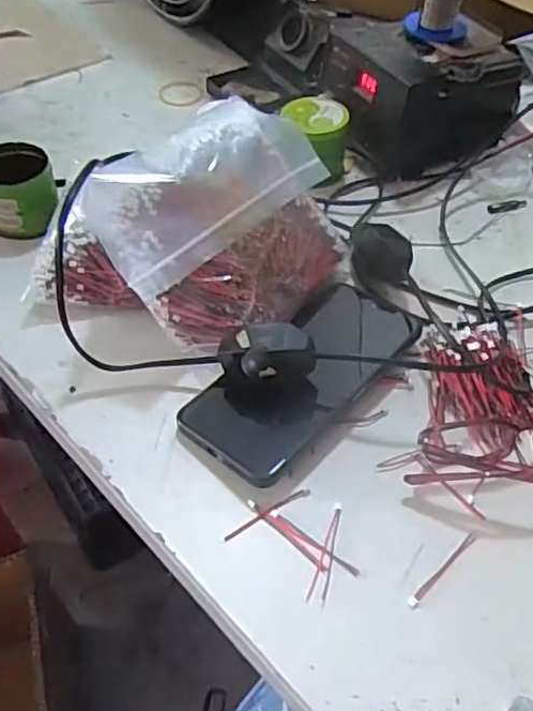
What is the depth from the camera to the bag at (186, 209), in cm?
46.5
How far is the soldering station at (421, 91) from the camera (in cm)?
59.8
